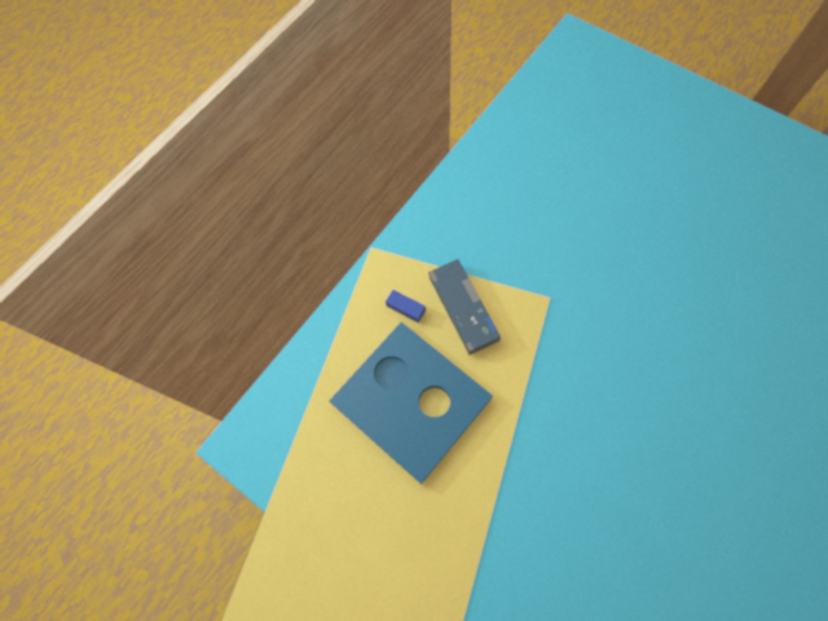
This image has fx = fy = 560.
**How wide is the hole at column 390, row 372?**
2.1 in.

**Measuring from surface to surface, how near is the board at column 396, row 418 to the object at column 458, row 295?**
1.2 in.

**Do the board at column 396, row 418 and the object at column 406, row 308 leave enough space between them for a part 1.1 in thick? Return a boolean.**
False

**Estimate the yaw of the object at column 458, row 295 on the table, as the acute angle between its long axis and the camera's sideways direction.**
65°.

